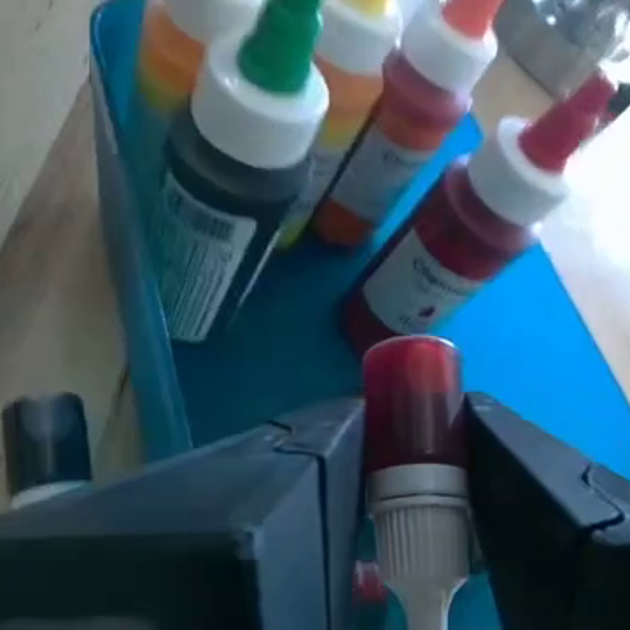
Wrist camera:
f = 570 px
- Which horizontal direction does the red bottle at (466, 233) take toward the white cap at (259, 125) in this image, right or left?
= left
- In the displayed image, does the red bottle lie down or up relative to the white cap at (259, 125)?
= down
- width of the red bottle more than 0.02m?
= yep
